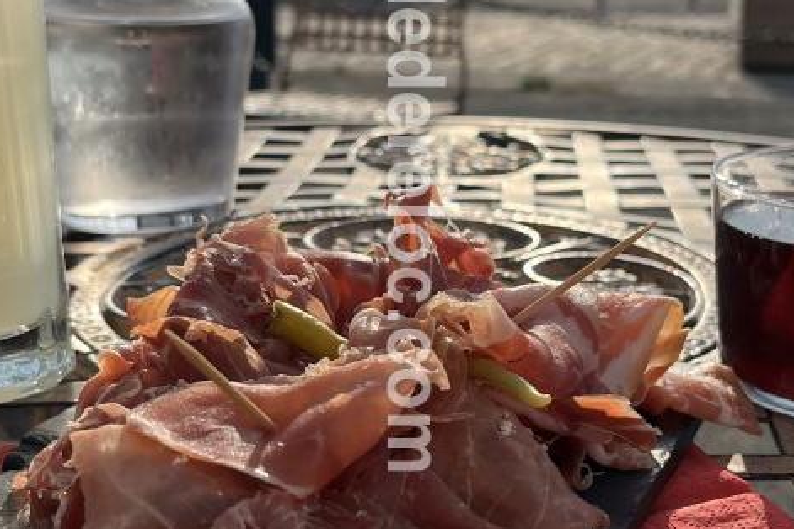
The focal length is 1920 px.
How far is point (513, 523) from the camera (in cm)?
40.7
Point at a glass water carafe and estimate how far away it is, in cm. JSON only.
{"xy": [142, 34], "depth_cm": 64.8}
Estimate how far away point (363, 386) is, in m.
0.394
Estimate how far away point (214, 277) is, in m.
0.457
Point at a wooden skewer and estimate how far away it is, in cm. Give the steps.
Position in the image: (584, 273)
Endpoints: (513, 320), (654, 223)
Size in pixels = sqrt((654 - 513)^2 + (320 - 223)^2) = 171 px
Real size: about 3.9 cm
Depth = focal length * real size / size in pixels = 1920 * 3.9 / 171 = 43.8 cm
